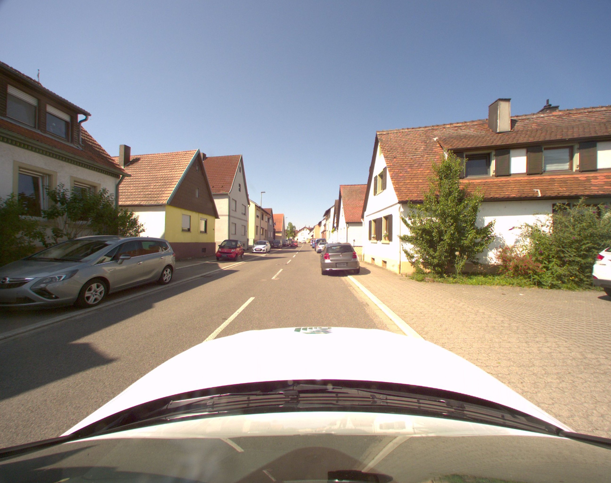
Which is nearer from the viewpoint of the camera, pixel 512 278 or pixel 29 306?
pixel 29 306

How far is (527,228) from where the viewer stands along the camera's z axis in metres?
8.57

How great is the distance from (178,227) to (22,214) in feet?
30.3

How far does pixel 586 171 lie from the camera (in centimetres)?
868

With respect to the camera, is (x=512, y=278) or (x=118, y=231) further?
(x=118, y=231)

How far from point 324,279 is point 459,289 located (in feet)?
14.8

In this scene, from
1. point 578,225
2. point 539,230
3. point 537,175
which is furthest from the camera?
point 537,175

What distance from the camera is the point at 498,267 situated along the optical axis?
8746mm

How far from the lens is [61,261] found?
17.3ft

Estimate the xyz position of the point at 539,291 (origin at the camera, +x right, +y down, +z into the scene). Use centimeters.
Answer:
(680, 145, 653)

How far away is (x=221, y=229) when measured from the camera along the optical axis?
25.3m

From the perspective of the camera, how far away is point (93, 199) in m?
8.46

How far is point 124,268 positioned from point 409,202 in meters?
9.93

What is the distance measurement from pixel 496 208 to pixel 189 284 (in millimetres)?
12200

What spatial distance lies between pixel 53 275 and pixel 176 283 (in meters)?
3.81

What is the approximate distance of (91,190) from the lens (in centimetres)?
1003

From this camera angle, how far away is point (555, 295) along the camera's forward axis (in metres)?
6.13

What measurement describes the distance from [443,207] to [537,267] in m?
3.59

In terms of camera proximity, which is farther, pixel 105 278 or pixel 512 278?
pixel 512 278

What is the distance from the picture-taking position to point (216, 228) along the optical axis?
83.5ft

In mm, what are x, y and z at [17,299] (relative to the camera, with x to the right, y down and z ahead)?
(-5611, 1110, 4581)

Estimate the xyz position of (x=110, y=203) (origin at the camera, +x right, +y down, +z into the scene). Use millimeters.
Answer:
(-7323, -1428, 8716)

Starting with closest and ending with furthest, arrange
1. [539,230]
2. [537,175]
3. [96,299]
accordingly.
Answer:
1. [96,299]
2. [539,230]
3. [537,175]
